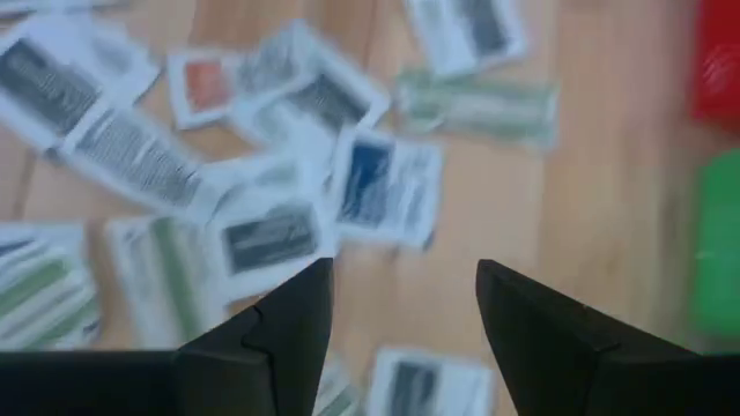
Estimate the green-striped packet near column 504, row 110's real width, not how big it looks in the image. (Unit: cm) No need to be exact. 3 centimeters
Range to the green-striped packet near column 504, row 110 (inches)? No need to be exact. 7 inches
